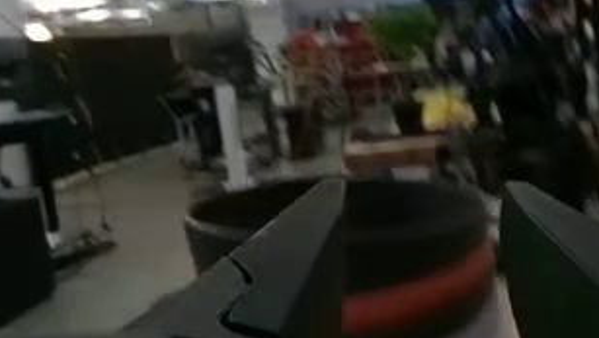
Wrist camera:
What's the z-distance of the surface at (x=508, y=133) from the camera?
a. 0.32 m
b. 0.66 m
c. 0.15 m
b.
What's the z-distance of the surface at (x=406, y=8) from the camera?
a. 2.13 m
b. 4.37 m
a.
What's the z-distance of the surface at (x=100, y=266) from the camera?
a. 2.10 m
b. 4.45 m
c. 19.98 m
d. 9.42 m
b.
